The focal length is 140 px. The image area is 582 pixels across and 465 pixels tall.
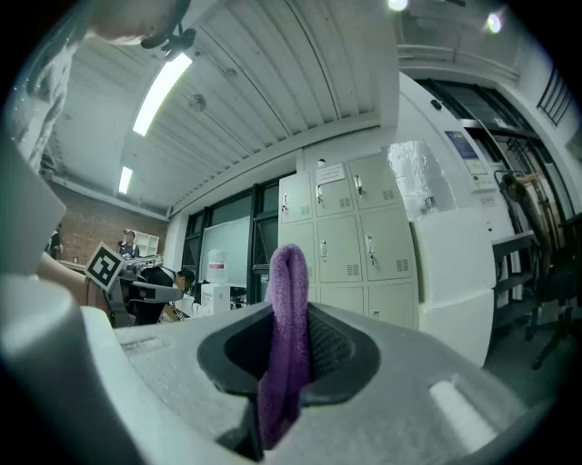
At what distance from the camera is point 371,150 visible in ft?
4.362

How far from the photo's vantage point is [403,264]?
657 mm

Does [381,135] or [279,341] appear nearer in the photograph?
[279,341]

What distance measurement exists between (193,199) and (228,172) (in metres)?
1.503

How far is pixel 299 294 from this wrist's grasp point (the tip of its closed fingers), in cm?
1.9

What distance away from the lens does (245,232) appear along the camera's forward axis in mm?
2466

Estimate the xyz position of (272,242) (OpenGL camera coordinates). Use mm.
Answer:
(-296, -141, -2084)

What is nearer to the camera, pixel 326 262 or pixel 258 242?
pixel 326 262

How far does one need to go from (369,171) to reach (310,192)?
1.551ft

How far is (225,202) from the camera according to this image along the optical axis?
307.2 cm

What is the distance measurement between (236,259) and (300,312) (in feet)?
8.495

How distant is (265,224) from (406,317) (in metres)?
2.082

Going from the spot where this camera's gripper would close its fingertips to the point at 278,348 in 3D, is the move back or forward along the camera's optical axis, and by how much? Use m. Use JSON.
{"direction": "back", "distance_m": 0.026}

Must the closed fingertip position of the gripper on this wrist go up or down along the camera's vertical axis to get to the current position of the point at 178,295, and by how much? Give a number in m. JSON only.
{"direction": "down", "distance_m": 0.075}

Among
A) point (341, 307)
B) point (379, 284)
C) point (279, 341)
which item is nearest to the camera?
point (279, 341)

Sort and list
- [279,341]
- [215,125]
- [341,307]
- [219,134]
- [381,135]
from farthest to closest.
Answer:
[219,134] > [215,125] > [381,135] > [341,307] > [279,341]

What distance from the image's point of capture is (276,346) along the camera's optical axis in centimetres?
8.1

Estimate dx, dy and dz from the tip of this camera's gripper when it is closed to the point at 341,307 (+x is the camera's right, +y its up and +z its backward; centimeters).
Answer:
(31.3, -40.7, -65.4)

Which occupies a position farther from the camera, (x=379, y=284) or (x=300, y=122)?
(x=300, y=122)

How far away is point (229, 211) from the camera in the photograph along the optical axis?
2.956 metres

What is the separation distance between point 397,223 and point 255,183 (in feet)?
7.960

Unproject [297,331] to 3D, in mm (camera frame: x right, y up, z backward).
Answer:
(4, -69, -84)

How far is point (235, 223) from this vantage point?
2677 mm

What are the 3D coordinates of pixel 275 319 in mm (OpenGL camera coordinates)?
(-11, -59, -85)

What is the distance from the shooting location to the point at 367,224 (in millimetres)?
808

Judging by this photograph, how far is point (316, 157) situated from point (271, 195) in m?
1.073

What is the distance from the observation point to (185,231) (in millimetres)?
3660
